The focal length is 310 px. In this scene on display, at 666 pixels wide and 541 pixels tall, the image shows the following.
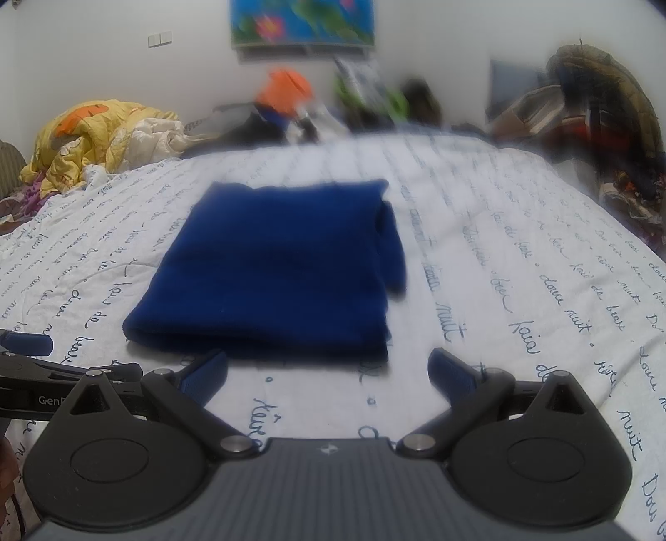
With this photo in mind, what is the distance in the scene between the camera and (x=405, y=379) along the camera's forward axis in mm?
197

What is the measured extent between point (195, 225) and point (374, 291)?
193 millimetres

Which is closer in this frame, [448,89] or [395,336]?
[395,336]

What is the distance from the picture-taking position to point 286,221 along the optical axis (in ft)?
0.954

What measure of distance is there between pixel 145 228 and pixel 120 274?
128 mm

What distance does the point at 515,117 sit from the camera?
1238mm

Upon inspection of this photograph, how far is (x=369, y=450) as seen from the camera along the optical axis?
2.20 inches

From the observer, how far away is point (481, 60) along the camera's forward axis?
180.7 centimetres

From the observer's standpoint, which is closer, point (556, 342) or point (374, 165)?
point (556, 342)

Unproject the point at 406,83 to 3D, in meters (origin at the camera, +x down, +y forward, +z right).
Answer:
(-1.850, 2.451, 0.724)

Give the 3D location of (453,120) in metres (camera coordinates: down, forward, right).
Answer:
(-1.418, 2.352, 1.108)

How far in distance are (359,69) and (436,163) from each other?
2100 mm

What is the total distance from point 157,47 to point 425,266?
2.388 m

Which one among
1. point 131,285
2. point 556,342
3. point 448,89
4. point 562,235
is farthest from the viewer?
point 448,89

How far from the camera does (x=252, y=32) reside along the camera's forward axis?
1.732 metres

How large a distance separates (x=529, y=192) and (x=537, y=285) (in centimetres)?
32.5

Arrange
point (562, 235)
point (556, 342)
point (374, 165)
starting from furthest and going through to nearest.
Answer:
1. point (374, 165)
2. point (562, 235)
3. point (556, 342)

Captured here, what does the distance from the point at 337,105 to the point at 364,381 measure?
2.601 meters

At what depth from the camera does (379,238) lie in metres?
0.281

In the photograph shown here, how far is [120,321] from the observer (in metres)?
0.246

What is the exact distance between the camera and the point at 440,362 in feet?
0.352

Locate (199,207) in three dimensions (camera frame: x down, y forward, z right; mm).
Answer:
(-81, 321, -144)

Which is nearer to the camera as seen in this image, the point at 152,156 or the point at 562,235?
the point at 562,235
